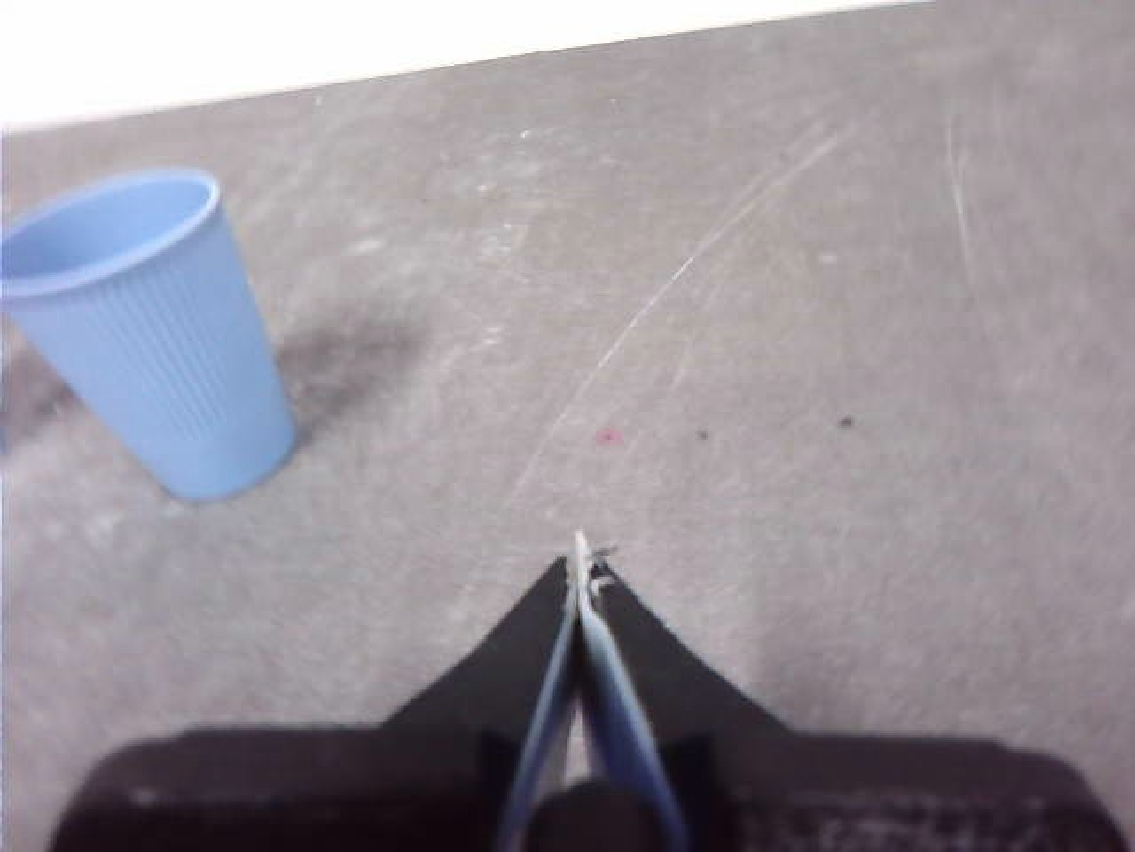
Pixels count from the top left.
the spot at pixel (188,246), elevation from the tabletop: 100 mm
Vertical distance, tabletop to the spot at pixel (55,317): 94 mm
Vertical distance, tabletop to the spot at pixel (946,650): 0 mm
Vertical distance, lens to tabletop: 207 mm
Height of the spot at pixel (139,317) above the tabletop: 86 mm
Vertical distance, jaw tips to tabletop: 102 mm
